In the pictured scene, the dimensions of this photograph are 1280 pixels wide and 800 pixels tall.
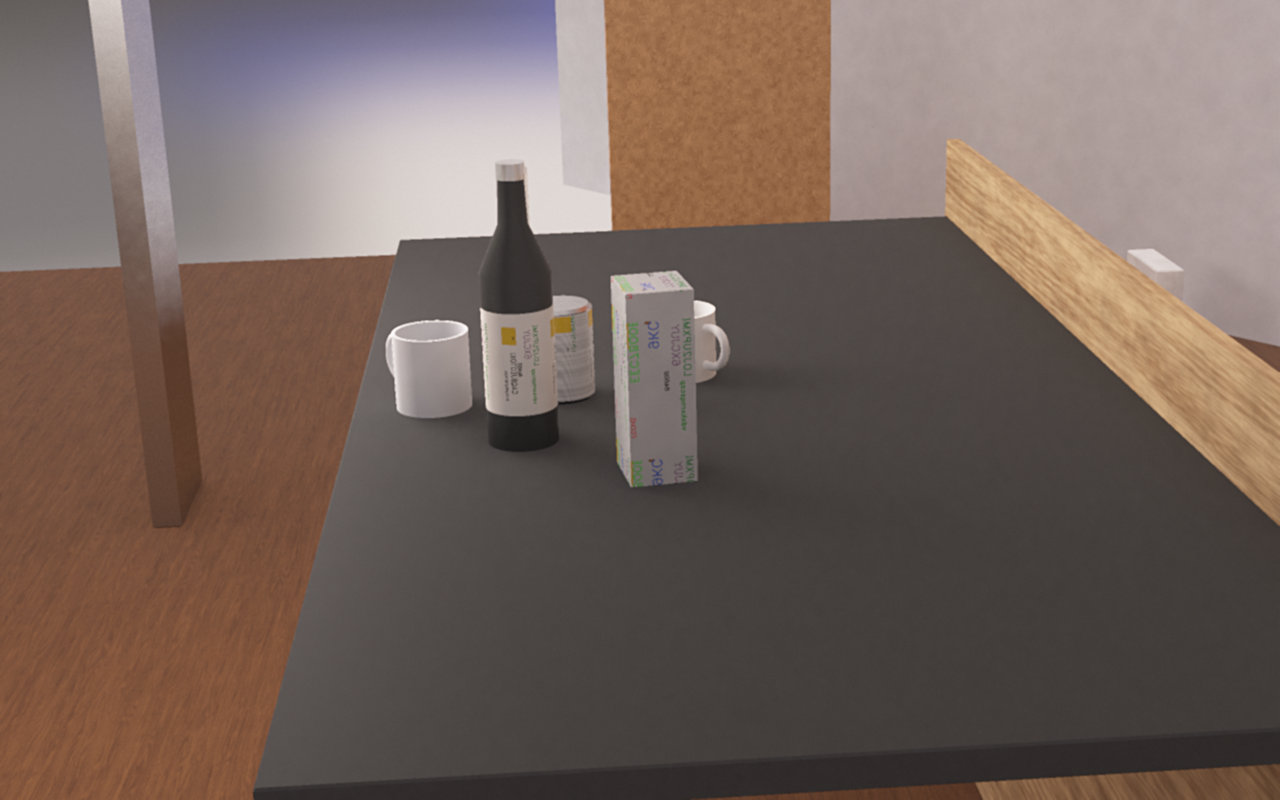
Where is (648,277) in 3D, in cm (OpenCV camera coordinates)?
(0.8, -12.1, 178.6)

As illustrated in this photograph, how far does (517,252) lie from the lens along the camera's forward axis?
6.050 ft

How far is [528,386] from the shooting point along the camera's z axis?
187.8cm

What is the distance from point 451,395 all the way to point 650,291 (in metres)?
0.370

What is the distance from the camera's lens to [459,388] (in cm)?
202.0

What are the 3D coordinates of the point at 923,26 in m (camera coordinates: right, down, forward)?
(0.928, -1.222, 5.905)

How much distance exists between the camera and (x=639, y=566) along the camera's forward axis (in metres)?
1.603

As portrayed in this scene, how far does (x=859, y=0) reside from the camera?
20.015ft

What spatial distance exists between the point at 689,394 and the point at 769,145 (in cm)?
313.9

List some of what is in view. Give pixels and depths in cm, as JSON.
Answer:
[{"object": "mug", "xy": [430, 368], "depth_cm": 199.7}]

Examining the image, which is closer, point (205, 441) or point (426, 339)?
point (426, 339)

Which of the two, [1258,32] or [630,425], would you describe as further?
[1258,32]

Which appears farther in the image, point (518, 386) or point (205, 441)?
point (205, 441)

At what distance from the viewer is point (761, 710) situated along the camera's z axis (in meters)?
1.342

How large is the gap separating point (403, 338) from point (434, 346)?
7.7 cm

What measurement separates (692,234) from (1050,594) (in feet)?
4.634

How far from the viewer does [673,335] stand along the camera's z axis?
1.749m

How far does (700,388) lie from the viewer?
2089 mm
